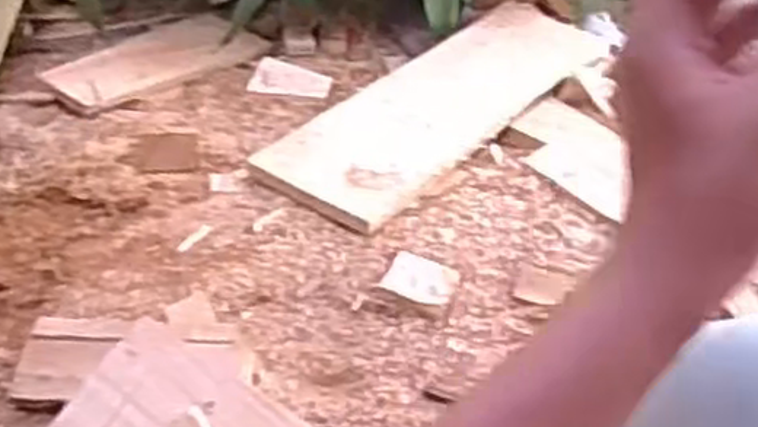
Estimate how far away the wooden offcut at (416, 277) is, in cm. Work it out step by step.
Opposite edges: (387, 267), (454, 294)
True size ≈ 7.7 cm
Size in pixels = √((454 - 387)² + (294 - 267)²) = 72 px
Focal length ≈ 1050 px
Depth = focal length · true size / size in pixels = 1050 · 7.7 / 72 = 112.3 cm
